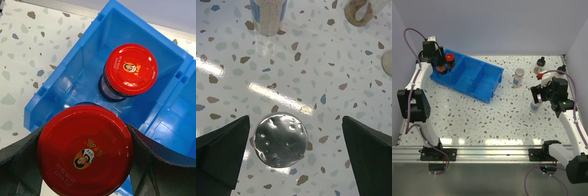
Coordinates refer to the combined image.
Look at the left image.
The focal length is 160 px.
larger camera distance the red-capped jar near column 85, row 151 or point column 81, row 11 ... point column 81, row 11
point column 146, row 130 camera depth ... 8.5 inches
point column 131, row 103 camera range ... 12.9 inches
point column 38, row 115 depth estimate ... 9.9 inches
depth order point column 102, row 24 vs point column 12, row 88 - farther ... point column 12, row 88
d(point column 102, row 24, the red-capped jar near column 85, row 151) ... 7.7 inches
